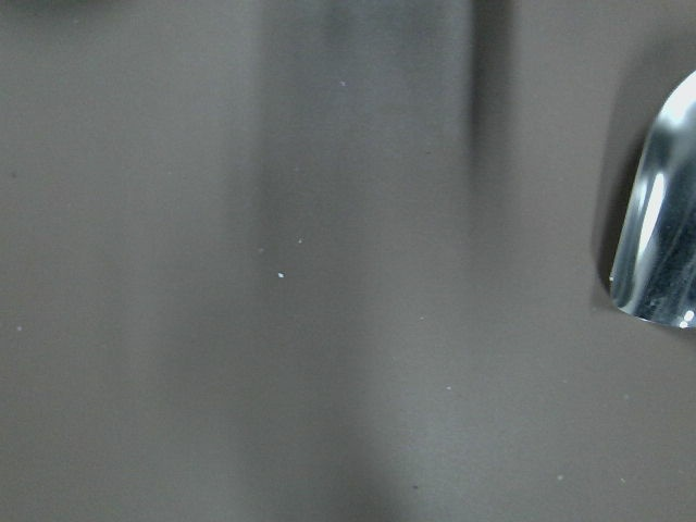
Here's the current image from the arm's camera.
Q1. what is distance between point x=430, y=106 and point x=87, y=122
a: 13.6 inches b: 8.1 inches
A1. b

Q2. At what distance from the camera does point x=484, y=388 appear?
a: 5.4 inches b: 11.5 inches
A2. b

Q3. depth from camera for point x=255, y=278
a: 11.8 inches b: 5.8 inches c: 49.1 inches d: 24.1 inches
A3. a

Q4. Range to point x=448, y=437?
a: 39.0 inches b: 21.2 inches c: 71.5 inches d: 11.6 inches
A4. d

